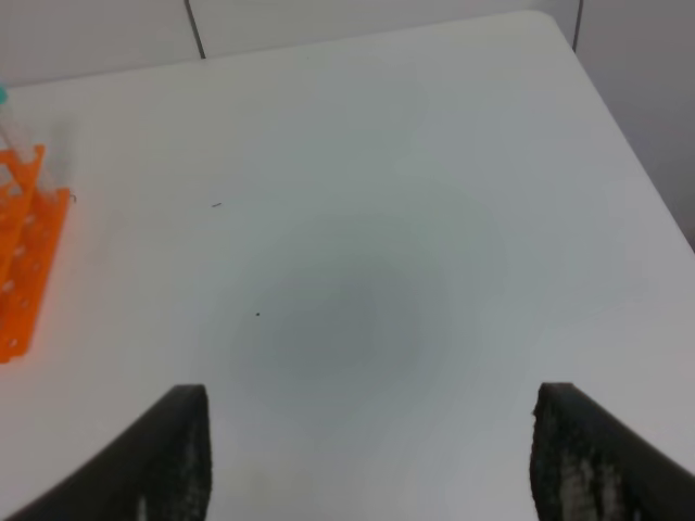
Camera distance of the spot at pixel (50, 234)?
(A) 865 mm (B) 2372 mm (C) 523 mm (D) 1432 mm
C
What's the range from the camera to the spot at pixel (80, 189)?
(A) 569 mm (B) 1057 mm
A
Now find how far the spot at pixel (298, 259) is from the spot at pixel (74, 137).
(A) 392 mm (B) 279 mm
B
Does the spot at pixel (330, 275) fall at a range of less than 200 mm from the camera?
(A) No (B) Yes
A
